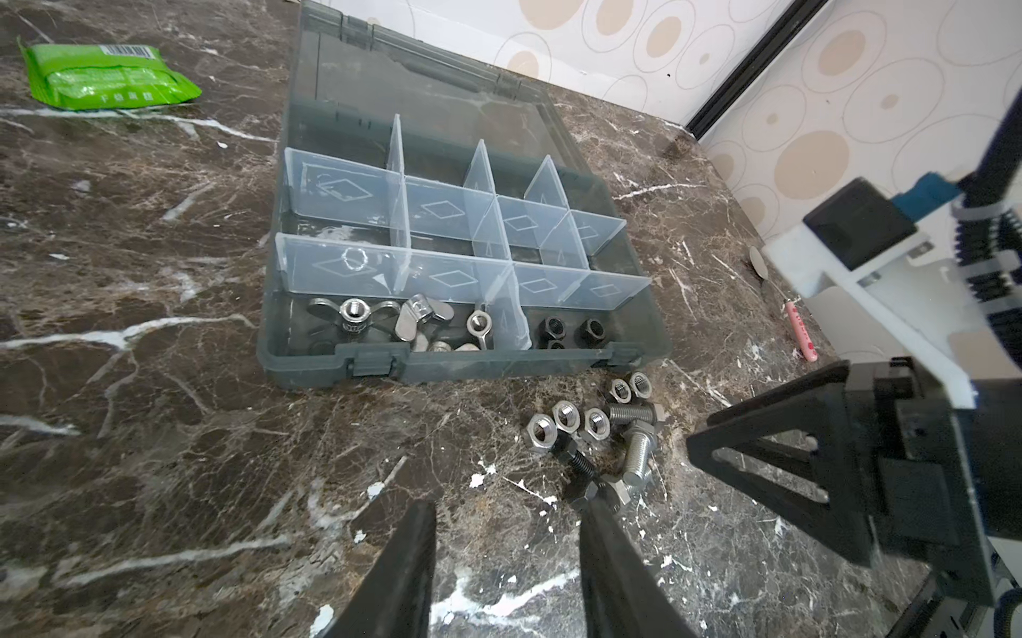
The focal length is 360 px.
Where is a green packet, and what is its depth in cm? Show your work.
Pixel: (105, 77)
Opposite edges: (108, 109), (110, 44)
Size in the image = √((110 − 108)² + (109 − 44)²) = 65 px
Actual size ≈ 4.3 cm
Depth = focal length × actual size ÷ size in the image = 360 × 4.3 ÷ 65 = 23.8 cm
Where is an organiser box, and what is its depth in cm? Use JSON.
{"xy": [470, 374], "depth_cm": 25.4}
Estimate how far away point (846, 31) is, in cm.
57.1
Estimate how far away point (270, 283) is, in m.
0.20
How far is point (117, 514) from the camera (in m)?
0.17
